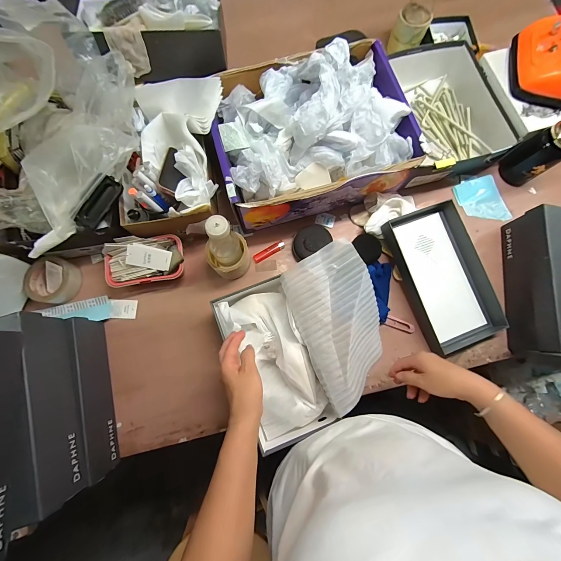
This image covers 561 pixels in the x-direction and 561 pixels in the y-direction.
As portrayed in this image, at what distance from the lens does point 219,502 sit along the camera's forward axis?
0.31m

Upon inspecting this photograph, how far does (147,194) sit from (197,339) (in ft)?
1.07

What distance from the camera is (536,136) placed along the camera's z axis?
58.5 cm

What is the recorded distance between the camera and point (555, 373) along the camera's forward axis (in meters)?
0.85

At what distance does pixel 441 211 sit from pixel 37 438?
0.86 meters

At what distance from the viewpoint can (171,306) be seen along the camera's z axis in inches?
24.46

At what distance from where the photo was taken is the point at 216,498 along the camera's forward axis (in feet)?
1.03

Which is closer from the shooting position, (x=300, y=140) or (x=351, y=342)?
(x=351, y=342)

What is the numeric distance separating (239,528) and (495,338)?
61.9 centimetres

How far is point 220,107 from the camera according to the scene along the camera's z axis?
0.62 m

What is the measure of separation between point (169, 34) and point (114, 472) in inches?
57.04

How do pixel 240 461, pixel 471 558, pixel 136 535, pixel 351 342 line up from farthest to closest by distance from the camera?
pixel 136 535 > pixel 351 342 > pixel 240 461 > pixel 471 558

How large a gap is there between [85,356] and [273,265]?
0.42 m

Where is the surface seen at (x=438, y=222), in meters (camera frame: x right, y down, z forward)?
(0.371, -0.137, 0.630)

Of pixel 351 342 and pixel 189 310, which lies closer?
pixel 351 342

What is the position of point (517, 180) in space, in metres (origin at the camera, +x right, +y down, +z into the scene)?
(0.581, -0.245, 0.658)

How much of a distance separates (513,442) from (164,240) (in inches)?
26.62

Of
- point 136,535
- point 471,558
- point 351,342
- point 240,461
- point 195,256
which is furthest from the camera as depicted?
point 136,535

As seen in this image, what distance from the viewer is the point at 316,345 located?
0.50m

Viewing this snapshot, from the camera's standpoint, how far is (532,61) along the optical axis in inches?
22.35

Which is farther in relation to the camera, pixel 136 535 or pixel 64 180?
pixel 136 535

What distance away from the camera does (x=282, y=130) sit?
0.60 meters

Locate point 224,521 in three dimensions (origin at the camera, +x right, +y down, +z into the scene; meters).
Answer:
(-0.063, 0.273, 0.304)
